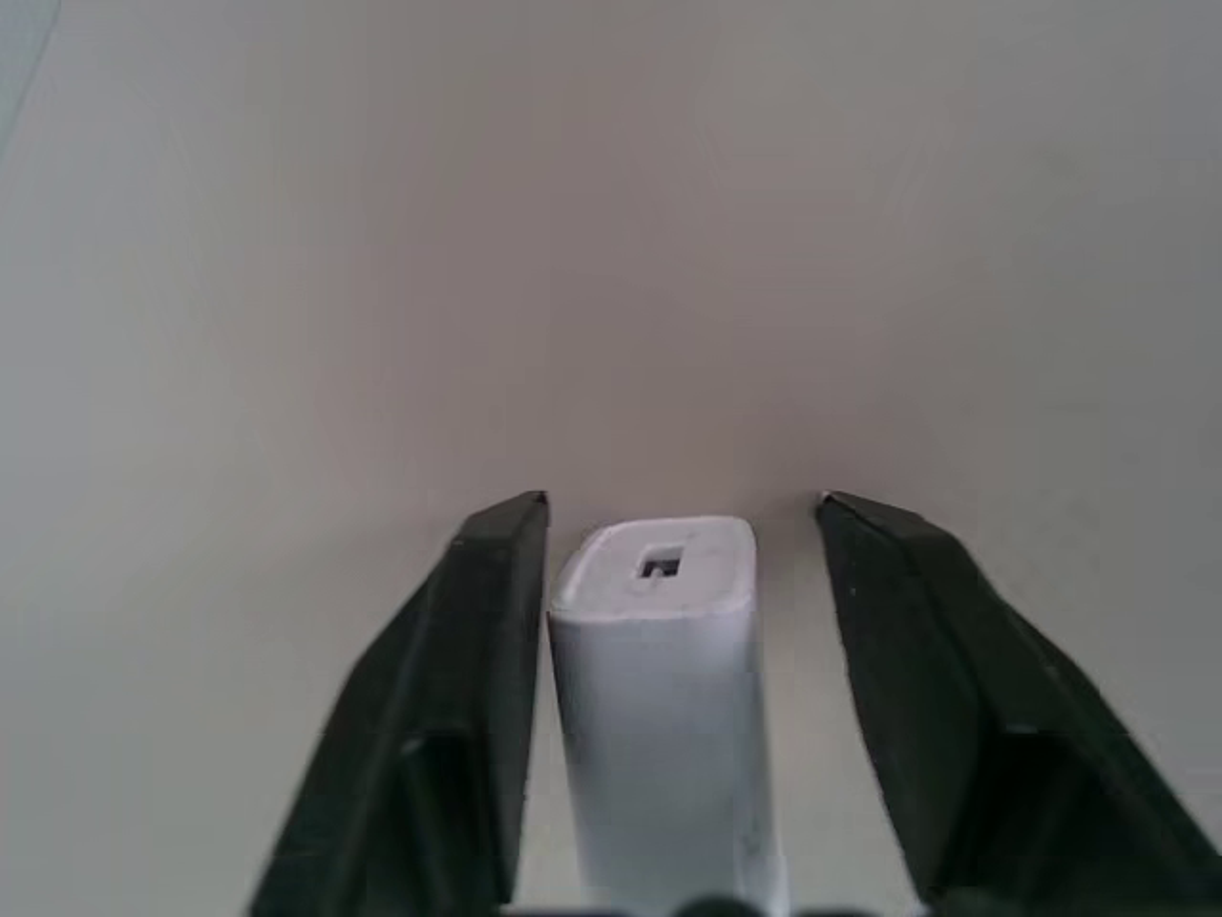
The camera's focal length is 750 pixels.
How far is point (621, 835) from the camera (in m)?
0.09
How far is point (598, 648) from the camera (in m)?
0.09
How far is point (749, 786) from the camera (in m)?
0.09
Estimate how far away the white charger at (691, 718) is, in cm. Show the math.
Actual size ≈ 2.4 cm
Opposite edges: (563, 730), (763, 712)
Size in the image = √((763 − 563)² + (730 − 712)²) = 201 px
Distance = focal length × actual size / size in the image = 750 × 2.4 / 201 = 9.0 cm
